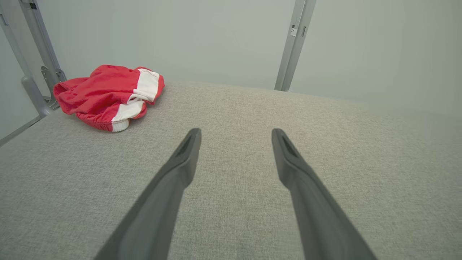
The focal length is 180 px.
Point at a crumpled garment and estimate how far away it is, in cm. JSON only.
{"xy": [108, 94], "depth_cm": 26.0}
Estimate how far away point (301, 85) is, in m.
0.784
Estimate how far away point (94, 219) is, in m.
0.166
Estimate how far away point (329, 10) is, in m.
0.617
